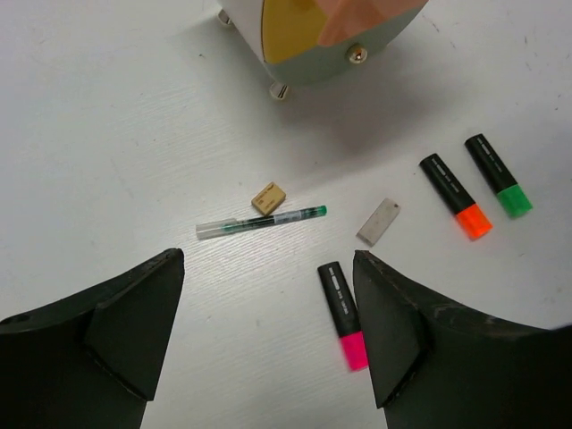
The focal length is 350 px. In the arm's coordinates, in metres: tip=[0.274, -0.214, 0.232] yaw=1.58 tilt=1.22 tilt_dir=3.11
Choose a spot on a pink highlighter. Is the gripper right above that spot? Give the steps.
Pink highlighter: at (336, 290)
Where the gripper would land: (254, 304)
Offset right in the image ≈ 0.082 m
Offset up in the image ≈ 0.012 m
Image right, in the arm's axes = (cos(yaw), sin(yaw)) = (cos(1.58), sin(1.58)) = (-0.009, 1.000)
Image up, in the arm's axes = (-sin(yaw), cos(yaw)) = (-1.000, -0.009)
Move = offset right · image right + offset up · image up = 0.082 · (-0.009, 1.000) + 0.012 · (-1.000, -0.009) = (-0.013, 0.082) m
Goal = tip + move = (0.274, -0.214) + (-0.013, 0.082) = (0.261, -0.132) m
Distance to move = √((-0.013)² + 0.082²) = 0.083 m
Lined up (within 0.02 m)? 0.083 ≥ 0.02, so no
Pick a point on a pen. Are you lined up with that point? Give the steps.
Pen: at (227, 227)
Where the gripper would land: (254, 304)
Offset right in the image ≈ -0.030 m
Offset up in the image ≈ 0.078 m
Image right, in the arm's axes = (cos(yaw), sin(yaw)) = (cos(1.58), sin(1.58)) = (-0.009, 1.000)
Image up, in the arm's axes = (-sin(yaw), cos(yaw)) = (-1.000, -0.009)
Move = offset right · image right + offset up · image up = -0.030 · (-0.009, 1.000) + 0.078 · (-1.000, -0.009) = (-0.078, -0.031) m
Goal = tip + move = (0.274, -0.214) + (-0.078, -0.031) = (0.196, -0.245) m
Distance to move = √((-0.078)² + (-0.031)²) = 0.084 m
Lined up (within 0.02 m)? 0.084 ≥ 0.02, so no
